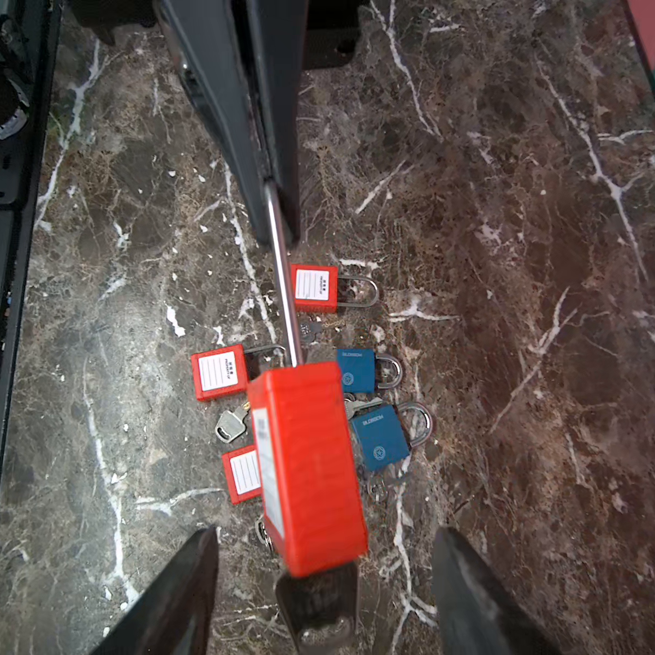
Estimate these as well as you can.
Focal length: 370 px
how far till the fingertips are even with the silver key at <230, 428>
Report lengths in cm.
The silver key at <230, 428> is 19.6cm ahead.
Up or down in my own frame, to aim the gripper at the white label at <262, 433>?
You'd move up.
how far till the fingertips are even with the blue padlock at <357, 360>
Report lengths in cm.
The blue padlock at <357, 360> is 22.9cm ahead.
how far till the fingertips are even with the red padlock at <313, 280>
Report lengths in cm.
The red padlock at <313, 280> is 26.9cm ahead.
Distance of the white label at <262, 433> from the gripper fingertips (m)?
approx 0.031m
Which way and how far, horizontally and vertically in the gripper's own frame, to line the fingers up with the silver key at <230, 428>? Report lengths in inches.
It's 3.1in left and 5.0in down.
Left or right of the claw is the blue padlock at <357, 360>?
Going by the photo, right.
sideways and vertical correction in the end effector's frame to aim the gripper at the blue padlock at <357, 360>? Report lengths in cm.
Move the gripper 3.5cm right and 8.2cm down.
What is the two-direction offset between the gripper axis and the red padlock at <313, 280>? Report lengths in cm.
It's 0.4cm left and 2.4cm down.
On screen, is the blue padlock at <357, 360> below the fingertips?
No.
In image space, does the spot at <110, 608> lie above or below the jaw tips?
The spot at <110, 608> appears below the jaw tips in the picture.
